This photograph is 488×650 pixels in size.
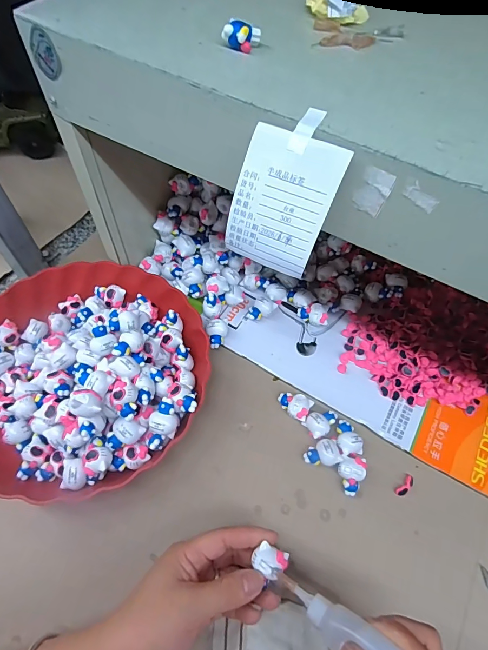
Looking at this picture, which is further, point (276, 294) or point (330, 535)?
point (276, 294)

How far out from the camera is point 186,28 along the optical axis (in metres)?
0.23

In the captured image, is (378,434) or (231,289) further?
(231,289)

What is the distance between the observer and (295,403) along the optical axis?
0.39 metres

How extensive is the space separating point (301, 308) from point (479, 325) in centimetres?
20.9

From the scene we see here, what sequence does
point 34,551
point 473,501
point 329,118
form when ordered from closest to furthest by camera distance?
1. point 329,118
2. point 34,551
3. point 473,501

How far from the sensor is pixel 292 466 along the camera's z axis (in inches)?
14.55

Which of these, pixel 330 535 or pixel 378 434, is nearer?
pixel 330 535

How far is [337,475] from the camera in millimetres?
365

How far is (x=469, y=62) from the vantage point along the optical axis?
0.23m

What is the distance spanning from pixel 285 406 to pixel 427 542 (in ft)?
0.58

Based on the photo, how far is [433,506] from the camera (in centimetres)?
35.6

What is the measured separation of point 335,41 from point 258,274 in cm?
25.3

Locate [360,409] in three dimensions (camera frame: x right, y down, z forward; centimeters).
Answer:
(12.2, 8.8, 39.1)

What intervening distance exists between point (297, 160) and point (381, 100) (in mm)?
64

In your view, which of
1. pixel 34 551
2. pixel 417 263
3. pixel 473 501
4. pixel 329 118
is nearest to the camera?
pixel 329 118

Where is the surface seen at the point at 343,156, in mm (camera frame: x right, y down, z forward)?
(49, -84, 184)

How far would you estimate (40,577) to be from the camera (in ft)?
1.02

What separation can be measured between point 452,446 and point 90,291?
0.43 metres

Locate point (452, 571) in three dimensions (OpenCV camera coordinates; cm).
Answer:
(18.8, 22.3, 33.6)

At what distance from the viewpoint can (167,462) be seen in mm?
364

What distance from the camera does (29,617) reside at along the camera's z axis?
29.7 centimetres

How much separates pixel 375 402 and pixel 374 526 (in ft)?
0.39
